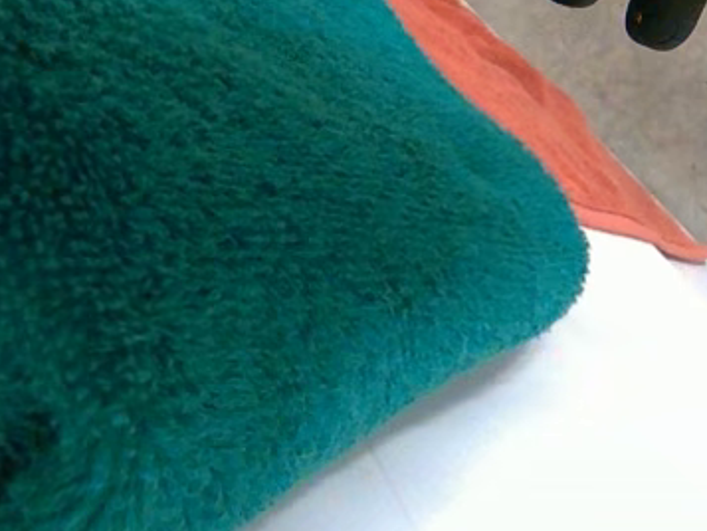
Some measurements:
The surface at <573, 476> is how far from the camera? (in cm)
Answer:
About 22.7 cm.
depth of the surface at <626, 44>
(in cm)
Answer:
About 71.2 cm.
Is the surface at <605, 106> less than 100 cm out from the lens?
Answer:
Yes.
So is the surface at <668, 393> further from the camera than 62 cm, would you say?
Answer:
No.
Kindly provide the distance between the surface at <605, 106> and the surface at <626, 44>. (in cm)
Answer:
About 5.9 cm.
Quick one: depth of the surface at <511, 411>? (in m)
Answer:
About 0.231 m.
